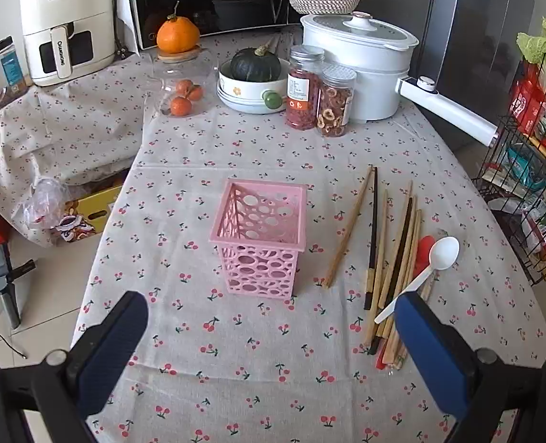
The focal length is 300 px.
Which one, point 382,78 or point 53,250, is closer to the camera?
point 382,78

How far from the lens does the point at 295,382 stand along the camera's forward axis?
0.246 m

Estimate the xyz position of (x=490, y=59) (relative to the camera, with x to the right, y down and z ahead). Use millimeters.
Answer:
(747, -542, 682)

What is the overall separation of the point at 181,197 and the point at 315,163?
211 millimetres

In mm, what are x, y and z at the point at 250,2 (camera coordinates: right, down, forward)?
(-53, -515, 552)

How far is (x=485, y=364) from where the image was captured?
6.0 centimetres

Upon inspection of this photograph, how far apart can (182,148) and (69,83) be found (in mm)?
363

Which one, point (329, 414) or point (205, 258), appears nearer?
point (329, 414)

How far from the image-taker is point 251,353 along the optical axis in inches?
10.42

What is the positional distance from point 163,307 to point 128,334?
0.727ft

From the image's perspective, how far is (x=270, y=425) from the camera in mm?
217

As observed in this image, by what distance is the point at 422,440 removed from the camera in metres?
0.192

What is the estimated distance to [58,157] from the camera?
21.96 inches

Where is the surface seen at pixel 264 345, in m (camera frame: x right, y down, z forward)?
(-0.008, 0.122, 0.271)

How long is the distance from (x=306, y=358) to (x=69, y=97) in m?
0.686

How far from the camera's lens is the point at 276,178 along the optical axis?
0.429 m

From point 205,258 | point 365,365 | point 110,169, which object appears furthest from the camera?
point 110,169

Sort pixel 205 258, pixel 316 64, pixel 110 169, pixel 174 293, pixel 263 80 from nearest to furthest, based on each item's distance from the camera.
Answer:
1. pixel 174 293
2. pixel 205 258
3. pixel 316 64
4. pixel 263 80
5. pixel 110 169

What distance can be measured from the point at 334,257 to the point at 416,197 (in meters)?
0.183

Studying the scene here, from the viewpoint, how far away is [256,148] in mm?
472

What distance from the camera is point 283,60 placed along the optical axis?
540 millimetres

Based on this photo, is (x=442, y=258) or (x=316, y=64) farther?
(x=316, y=64)

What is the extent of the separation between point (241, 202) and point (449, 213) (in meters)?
0.316
